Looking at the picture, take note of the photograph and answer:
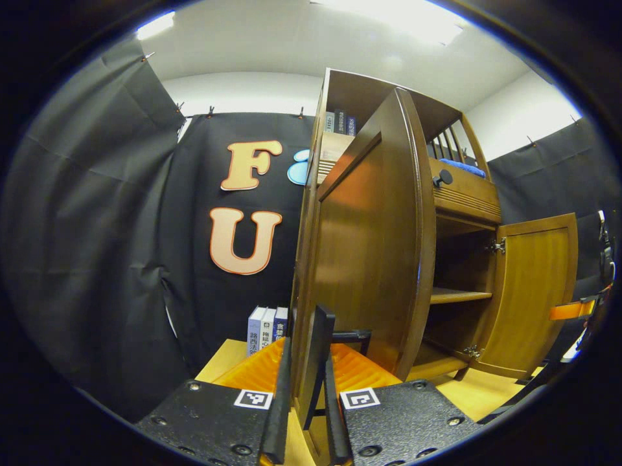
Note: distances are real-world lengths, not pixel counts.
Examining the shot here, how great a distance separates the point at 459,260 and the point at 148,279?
120.9 centimetres

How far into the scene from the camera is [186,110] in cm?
93.1

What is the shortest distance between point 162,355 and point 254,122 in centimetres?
140.3

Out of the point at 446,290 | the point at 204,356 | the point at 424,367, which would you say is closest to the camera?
the point at 424,367

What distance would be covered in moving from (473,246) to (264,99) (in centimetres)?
142.5

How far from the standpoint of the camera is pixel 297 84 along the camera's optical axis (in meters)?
1.146

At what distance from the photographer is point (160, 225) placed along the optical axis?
76.9 centimetres

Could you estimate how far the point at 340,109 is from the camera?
2.315 ft

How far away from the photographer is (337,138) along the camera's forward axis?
40.4 centimetres

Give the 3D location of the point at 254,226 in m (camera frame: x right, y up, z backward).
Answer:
(-0.246, 0.031, -0.878)

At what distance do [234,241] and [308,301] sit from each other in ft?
2.100

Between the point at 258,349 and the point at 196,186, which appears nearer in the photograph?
the point at 258,349

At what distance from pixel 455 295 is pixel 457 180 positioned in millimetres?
336

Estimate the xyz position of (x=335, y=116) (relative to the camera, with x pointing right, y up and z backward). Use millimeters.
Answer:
(88, 466, -619)

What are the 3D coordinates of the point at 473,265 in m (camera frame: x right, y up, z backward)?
(0.521, -0.113, -0.510)

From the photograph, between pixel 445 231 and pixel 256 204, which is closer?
pixel 445 231

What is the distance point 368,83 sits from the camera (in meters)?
0.541

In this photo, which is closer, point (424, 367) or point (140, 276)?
point (424, 367)

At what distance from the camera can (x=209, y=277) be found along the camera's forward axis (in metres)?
0.855

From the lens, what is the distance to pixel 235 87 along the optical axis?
3.839 feet

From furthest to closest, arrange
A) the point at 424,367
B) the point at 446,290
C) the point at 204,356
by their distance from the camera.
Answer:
1. the point at 204,356
2. the point at 446,290
3. the point at 424,367

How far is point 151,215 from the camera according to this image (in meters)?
0.712

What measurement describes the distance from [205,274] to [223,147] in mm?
724
